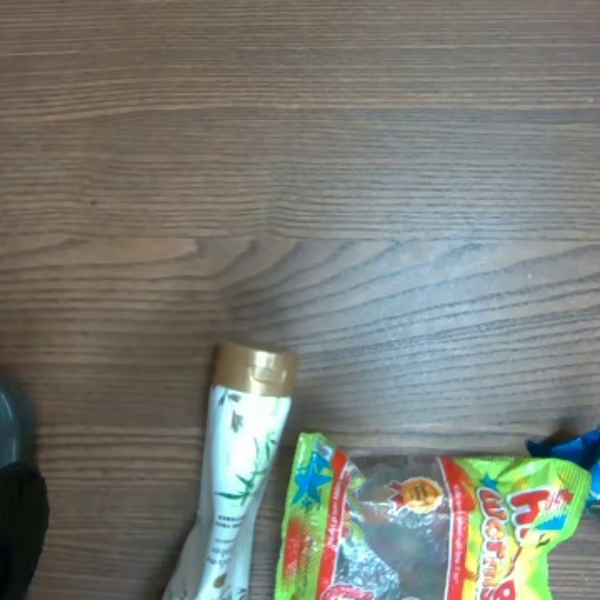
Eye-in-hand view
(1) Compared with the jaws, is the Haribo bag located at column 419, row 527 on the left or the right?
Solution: Right.
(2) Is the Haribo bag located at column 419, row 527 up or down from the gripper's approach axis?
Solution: Down.
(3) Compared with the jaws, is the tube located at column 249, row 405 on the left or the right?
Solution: Left.
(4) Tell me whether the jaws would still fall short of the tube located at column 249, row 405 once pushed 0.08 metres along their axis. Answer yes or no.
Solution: Yes.
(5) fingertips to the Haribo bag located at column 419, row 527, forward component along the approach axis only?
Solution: Roughly 14.8 centimetres.
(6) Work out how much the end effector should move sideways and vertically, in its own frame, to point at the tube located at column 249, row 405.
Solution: 4.1 centimetres left, then 11.1 centimetres down.
